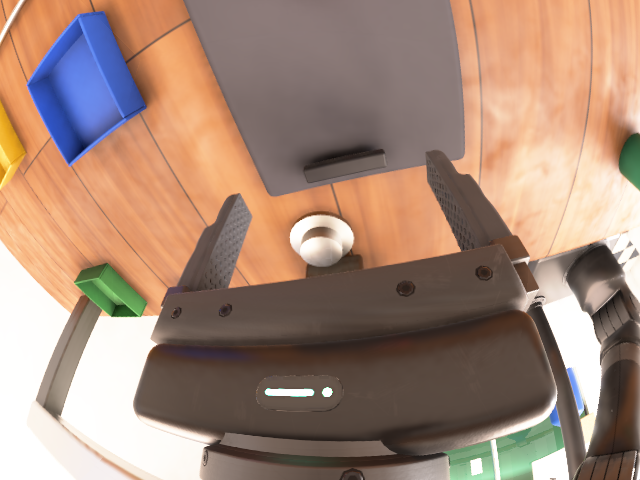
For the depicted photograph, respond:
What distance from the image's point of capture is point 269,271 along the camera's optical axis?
29.4 cm

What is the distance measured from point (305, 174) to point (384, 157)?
0.05 m

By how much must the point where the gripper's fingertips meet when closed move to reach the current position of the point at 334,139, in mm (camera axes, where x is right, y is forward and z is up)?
(3, 22, 37)

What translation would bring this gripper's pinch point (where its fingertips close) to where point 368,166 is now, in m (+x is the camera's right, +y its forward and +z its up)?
(0.025, 0.020, 0.017)

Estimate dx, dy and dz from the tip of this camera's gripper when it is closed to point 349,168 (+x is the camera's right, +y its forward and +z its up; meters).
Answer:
(0.013, 0.021, 0.016)

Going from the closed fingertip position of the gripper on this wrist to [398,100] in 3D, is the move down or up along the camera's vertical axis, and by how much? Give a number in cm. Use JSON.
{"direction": "up", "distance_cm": 5.8}

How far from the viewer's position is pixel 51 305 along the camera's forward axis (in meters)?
0.94

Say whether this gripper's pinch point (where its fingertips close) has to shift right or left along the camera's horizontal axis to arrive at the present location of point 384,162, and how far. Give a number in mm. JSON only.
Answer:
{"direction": "right", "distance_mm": 36}

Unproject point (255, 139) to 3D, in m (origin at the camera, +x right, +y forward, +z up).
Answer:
(-0.045, 0.173, 0.070)

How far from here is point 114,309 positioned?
0.38m

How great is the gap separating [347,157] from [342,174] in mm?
12

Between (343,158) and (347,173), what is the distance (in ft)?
0.04

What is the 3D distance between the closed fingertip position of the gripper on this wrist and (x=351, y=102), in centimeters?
5.8

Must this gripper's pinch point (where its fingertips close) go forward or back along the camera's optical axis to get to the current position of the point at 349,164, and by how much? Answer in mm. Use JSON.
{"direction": "forward", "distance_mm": 19}

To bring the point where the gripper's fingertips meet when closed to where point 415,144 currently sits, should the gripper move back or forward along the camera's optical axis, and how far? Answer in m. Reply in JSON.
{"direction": "forward", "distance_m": 0.020}

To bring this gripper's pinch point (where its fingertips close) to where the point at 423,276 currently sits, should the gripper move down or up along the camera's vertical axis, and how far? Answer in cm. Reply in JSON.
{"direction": "down", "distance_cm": 4.1}

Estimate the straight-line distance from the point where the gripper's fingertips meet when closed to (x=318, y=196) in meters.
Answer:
0.07

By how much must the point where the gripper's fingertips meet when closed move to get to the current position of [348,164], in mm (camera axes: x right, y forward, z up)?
(12, 19, 18)

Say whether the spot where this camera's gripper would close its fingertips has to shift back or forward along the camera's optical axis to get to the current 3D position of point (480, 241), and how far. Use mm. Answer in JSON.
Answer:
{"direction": "back", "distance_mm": 71}

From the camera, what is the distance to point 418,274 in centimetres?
6.3
